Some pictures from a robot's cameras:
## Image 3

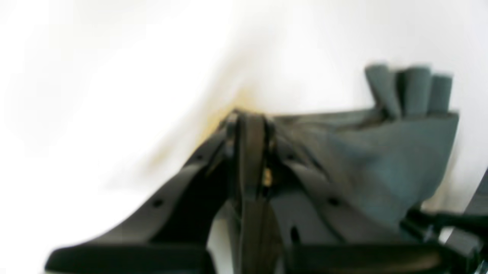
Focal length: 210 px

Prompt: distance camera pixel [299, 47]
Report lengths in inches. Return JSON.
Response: {"answer_in": 6.8}

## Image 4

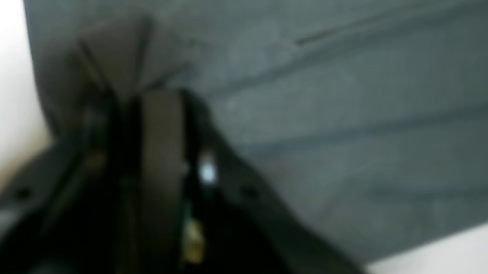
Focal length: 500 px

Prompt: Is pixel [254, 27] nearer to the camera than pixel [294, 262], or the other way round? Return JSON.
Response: {"answer": "pixel [294, 262]"}

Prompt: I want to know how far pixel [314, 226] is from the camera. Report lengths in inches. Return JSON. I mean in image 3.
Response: {"answer_in": 2.4}

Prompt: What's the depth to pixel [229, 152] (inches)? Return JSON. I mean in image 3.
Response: {"answer_in": 3.8}

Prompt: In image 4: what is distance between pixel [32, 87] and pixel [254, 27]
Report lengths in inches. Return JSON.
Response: {"answer_in": 2.5}

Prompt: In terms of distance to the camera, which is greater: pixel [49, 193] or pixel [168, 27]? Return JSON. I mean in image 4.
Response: {"answer": "pixel [168, 27]"}

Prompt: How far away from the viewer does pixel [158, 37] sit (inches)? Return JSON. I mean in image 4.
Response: {"answer_in": 5.0}

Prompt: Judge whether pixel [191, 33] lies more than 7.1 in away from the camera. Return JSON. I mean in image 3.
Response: {"answer": false}

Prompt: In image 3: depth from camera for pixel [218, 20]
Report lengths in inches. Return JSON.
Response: {"answer_in": 5.9}

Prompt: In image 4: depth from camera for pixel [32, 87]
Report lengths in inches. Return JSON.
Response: {"answer_in": 5.2}

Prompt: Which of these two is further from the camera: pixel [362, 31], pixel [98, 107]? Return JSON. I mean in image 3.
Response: {"answer": "pixel [362, 31]"}

